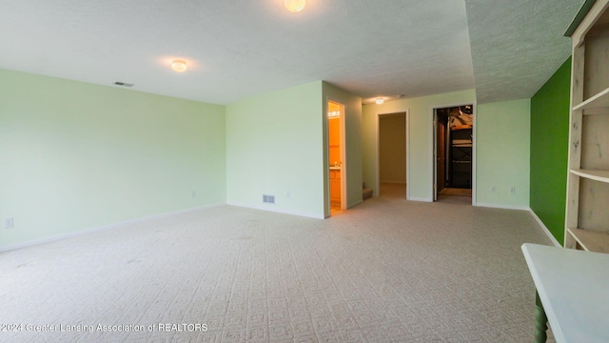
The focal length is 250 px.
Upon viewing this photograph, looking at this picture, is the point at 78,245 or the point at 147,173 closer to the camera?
the point at 78,245

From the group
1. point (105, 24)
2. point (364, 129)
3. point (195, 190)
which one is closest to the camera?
point (105, 24)

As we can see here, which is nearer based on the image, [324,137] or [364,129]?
[324,137]

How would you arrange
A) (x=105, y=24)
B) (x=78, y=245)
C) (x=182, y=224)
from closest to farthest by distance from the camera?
(x=105, y=24)
(x=78, y=245)
(x=182, y=224)

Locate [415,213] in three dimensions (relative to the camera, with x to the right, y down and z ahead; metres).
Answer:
(2.04, 0.78, 4.64)

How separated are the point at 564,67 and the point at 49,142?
651 centimetres

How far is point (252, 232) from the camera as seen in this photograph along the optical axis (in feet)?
12.3

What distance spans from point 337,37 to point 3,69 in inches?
166

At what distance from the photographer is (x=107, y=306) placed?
6.38 feet

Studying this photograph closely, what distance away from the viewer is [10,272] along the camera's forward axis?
2559 millimetres

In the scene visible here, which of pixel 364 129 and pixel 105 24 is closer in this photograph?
pixel 105 24

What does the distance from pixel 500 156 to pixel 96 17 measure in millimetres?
6373

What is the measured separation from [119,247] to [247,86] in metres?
3.07

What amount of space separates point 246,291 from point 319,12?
96.4 inches

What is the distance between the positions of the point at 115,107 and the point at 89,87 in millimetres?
416

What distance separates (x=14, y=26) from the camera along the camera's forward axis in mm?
2246

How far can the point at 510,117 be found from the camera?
190 inches

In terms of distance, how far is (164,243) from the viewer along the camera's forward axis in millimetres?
3355

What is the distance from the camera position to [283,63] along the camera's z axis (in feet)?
11.0

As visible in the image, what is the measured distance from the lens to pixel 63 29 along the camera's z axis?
7.61 ft

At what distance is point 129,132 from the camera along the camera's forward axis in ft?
14.4

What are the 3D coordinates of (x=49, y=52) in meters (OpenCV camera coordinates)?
(-2.84, -1.32, 2.81)

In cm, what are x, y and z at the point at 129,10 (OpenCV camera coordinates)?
(-142, -131, 205)
